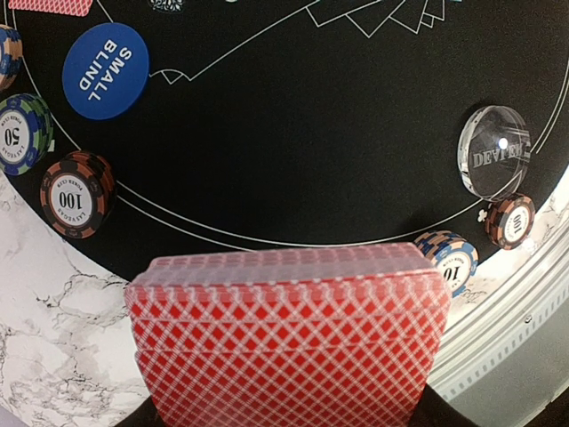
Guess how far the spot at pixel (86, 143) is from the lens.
5.0 inches, roughly.
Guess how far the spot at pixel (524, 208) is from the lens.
6.3 inches, roughly.
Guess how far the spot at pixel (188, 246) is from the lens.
6.1 inches, roughly.
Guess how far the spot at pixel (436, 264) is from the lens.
5.8 inches, roughly.
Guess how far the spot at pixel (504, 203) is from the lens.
6.4 inches, roughly.
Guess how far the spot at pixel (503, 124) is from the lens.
5.7 inches, roughly.
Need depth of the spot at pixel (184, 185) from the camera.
Roughly 5.6 inches from the viewpoint.
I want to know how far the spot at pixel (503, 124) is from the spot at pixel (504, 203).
~2.0 inches
